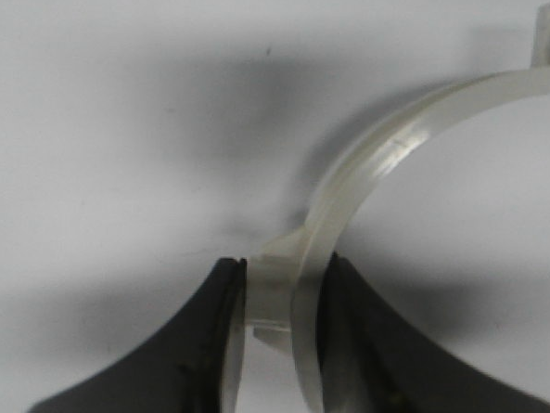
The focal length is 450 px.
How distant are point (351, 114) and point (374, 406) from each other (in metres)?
0.096

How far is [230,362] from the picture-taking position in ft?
0.311

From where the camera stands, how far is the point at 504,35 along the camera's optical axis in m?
0.143

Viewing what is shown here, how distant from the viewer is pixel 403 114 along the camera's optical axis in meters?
0.114

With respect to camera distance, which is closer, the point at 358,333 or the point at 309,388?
the point at 358,333

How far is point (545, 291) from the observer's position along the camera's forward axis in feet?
0.541

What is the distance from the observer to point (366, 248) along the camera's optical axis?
15.4 cm

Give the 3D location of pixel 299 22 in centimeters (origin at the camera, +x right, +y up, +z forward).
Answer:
(0.7, 5.7, 13.9)

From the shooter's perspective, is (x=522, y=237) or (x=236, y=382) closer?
(x=236, y=382)

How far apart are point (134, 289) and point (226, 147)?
5.4 centimetres

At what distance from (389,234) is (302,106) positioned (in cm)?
5.2

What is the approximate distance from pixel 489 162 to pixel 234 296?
103mm

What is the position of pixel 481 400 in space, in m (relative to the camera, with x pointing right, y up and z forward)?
(0.028, -0.026, 0.063)

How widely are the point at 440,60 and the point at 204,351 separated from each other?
118mm

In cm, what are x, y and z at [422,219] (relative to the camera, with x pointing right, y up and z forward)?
(5.0, -0.4, 15.5)

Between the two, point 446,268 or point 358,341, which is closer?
point 358,341

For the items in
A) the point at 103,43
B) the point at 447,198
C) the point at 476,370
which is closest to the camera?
the point at 476,370

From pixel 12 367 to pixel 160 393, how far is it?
4.37 inches

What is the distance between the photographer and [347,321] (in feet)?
0.295

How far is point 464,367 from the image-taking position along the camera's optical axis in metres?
0.073

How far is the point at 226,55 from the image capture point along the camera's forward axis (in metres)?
0.138

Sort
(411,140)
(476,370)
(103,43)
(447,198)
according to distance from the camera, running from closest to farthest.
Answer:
(476,370) < (411,140) < (103,43) < (447,198)

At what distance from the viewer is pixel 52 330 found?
147 mm
